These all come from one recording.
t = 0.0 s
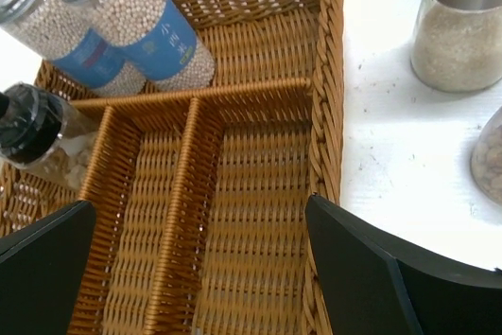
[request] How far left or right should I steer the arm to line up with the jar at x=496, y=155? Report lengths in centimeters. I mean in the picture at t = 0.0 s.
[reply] I'd say 16.2 cm to the right.
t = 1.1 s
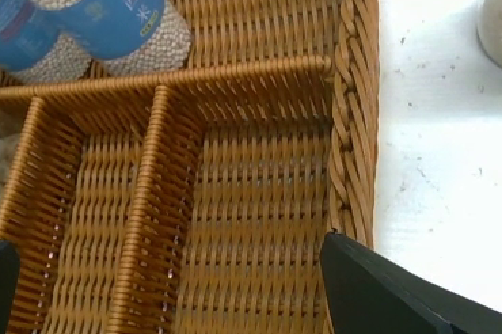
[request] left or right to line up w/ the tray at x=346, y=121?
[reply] I'd say right.
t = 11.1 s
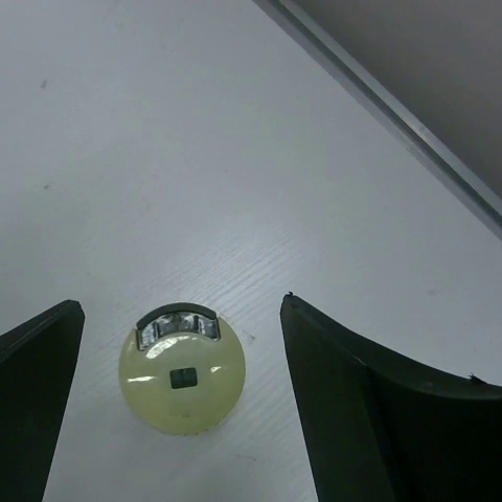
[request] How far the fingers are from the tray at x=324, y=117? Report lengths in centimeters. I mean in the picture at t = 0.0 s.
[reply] 11.7 cm.
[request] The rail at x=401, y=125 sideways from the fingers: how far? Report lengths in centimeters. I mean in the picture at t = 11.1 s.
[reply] Something like 16.7 cm to the right.
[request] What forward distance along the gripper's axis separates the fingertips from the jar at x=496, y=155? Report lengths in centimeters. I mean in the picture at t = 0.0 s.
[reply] Roughly 4.9 cm.
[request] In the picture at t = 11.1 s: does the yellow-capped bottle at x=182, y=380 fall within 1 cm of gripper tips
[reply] No.
